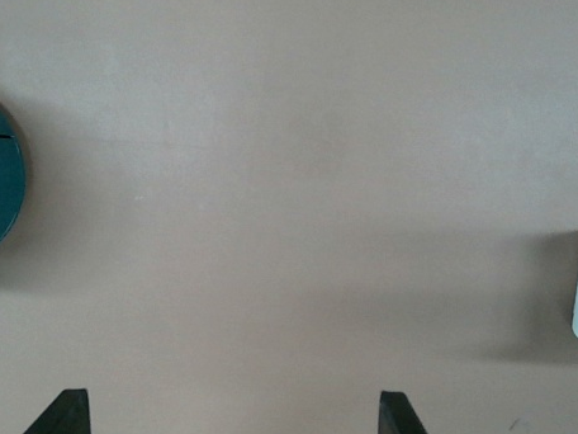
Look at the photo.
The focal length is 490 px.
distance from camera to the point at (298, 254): 0.610 m
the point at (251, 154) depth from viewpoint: 0.596 m
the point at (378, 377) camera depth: 0.628 m
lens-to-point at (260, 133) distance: 0.594 m
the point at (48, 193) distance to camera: 0.592 m
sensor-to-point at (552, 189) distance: 0.615 m
